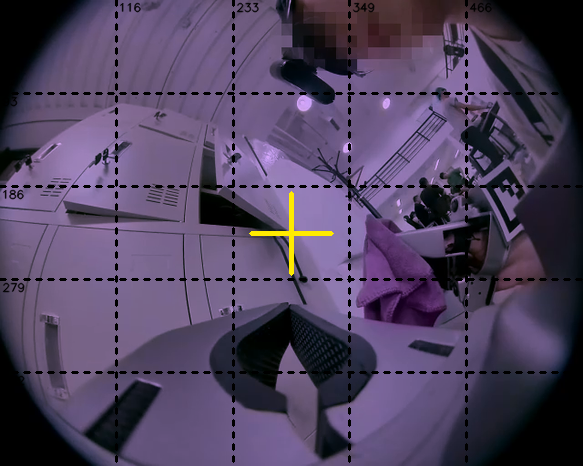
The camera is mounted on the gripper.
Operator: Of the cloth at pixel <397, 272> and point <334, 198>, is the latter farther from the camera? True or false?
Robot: True
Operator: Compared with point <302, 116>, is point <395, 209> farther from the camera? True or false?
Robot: True
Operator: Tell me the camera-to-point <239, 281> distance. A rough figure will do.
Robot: About 24 centimetres
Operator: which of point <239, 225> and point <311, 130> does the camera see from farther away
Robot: Point <311, 130>
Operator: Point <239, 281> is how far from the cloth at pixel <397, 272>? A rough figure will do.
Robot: About 24 centimetres
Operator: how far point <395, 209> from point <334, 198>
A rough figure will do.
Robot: About 579 centimetres
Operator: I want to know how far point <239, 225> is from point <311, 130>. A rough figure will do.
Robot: About 483 centimetres
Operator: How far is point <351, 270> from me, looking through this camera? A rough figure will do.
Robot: About 34 centimetres
